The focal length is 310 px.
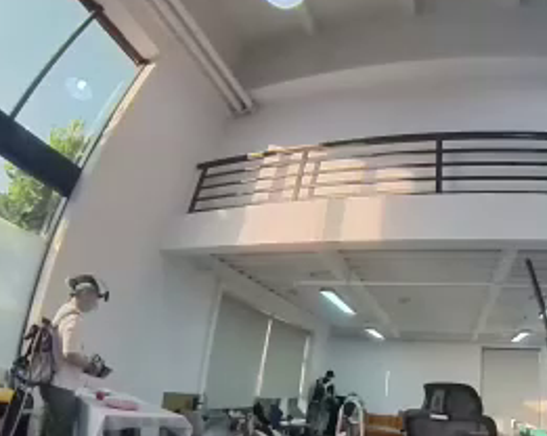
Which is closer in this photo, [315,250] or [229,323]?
[315,250]

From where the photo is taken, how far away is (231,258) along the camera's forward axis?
15.662 ft

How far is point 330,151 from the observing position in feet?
12.670

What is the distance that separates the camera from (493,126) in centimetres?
307.2

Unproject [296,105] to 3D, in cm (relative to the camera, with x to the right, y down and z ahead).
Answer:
(27.7, -163.6, 479.0)

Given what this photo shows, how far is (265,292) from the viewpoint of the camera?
595.9 centimetres

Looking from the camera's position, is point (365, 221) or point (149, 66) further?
point (149, 66)

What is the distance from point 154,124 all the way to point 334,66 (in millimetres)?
2443

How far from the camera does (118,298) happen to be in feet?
11.969

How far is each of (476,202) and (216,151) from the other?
3.817 metres

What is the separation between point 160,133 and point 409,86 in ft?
10.529

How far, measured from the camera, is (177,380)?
13.555ft

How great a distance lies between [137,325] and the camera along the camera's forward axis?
12.435 feet

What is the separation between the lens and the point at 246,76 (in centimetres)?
528.7

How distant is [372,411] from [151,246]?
5.912 metres

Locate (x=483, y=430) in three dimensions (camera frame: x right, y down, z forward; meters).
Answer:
(0.861, 0.921, 0.953)

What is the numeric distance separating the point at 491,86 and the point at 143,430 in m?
6.171

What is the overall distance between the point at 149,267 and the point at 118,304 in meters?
0.609

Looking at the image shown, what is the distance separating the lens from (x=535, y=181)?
2444 mm

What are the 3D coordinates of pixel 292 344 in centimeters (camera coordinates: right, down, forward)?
(32.1, 291.8, 713.0)
